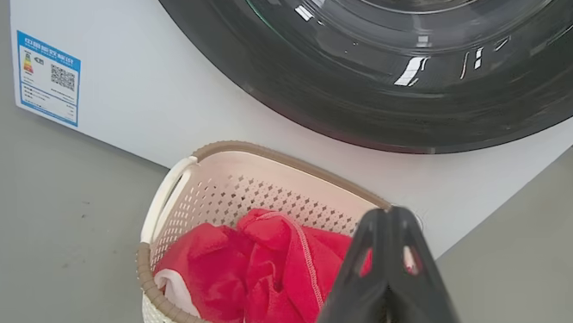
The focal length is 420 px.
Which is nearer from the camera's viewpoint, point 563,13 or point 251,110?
point 563,13

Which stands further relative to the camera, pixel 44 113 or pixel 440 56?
pixel 44 113

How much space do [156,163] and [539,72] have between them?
497 mm

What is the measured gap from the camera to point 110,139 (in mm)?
613

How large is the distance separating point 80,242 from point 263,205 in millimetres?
208

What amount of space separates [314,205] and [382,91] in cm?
19.9

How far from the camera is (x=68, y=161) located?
0.585 m

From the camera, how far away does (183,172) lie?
1.594 ft

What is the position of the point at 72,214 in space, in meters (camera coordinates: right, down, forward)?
(-0.242, 0.063, 0.542)

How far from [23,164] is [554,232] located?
1.092 metres

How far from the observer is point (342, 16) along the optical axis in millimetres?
439

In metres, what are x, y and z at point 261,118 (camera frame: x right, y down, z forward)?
(-0.028, -0.053, 0.532)

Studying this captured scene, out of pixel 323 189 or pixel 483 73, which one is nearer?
pixel 483 73

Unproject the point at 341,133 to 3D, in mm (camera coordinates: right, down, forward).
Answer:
(63, -31, 471)

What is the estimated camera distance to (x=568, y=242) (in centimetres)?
96.3

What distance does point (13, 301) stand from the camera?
463 millimetres

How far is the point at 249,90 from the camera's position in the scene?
1.581ft

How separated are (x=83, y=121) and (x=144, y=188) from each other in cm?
11.0

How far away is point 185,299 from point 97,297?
10.4cm

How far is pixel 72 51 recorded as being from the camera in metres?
0.526

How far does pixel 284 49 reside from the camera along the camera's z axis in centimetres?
44.8
